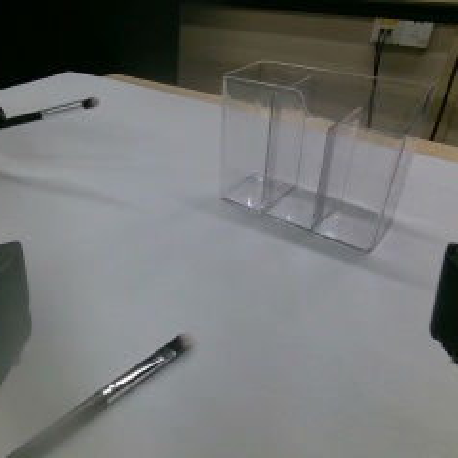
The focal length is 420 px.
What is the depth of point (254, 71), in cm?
31.8
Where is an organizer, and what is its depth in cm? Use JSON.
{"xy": [319, 124], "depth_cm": 26.1}
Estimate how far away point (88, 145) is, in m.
0.441
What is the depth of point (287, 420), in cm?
18.3
